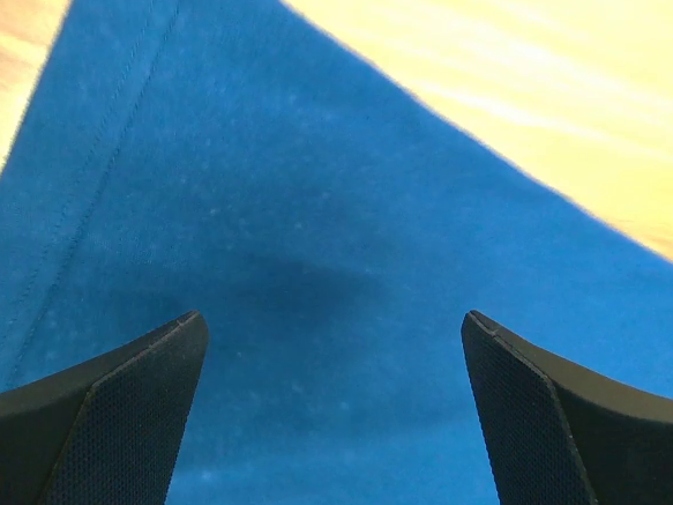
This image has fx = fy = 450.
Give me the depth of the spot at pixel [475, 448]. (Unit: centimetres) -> Approximately 20.7 centimetres
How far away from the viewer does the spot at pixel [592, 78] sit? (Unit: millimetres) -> Approximately 194 millimetres
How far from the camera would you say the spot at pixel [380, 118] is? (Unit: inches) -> Approximately 6.7 inches
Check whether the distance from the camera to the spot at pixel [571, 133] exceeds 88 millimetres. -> Yes
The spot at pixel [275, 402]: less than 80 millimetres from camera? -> No
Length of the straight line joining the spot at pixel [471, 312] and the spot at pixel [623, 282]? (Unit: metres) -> Approximately 0.116 metres
